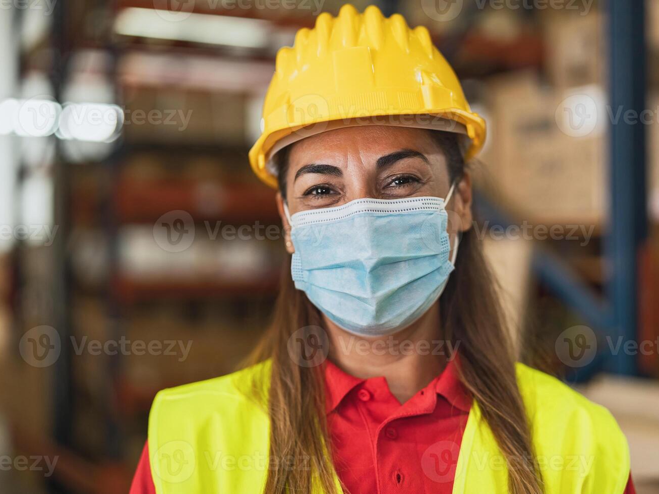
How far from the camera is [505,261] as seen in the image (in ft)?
13.0

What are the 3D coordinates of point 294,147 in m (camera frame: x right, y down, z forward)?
(-0.09, -0.27, 1.86)

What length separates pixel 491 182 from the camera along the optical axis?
3887 mm

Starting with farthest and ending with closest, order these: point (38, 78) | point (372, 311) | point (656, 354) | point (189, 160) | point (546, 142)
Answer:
point (38, 78) > point (189, 160) > point (546, 142) > point (656, 354) > point (372, 311)

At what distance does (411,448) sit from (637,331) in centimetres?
254

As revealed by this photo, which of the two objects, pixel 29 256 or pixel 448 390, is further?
pixel 29 256

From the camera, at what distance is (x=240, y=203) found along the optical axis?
18.2 ft

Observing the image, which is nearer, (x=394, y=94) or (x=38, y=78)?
(x=394, y=94)

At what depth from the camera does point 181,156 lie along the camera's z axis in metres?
6.03

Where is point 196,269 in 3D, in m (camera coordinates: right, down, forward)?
(-1.08, 0.18, 5.67)

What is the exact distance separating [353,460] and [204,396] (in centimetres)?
40

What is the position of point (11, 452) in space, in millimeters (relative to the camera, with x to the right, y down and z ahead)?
(-2955, 1909, 6500)

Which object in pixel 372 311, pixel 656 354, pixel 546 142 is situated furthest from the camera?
pixel 546 142

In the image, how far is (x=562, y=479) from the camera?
1658 millimetres

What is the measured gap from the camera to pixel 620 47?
11.9 ft

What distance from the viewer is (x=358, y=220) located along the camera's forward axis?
1.70 metres

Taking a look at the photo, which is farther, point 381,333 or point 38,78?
point 38,78

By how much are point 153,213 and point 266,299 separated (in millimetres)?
1541

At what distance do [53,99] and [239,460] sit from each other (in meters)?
4.90

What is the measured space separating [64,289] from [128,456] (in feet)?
5.26

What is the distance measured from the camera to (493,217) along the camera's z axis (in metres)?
4.52

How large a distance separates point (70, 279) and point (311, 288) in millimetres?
4522

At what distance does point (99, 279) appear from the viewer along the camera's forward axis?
234 inches
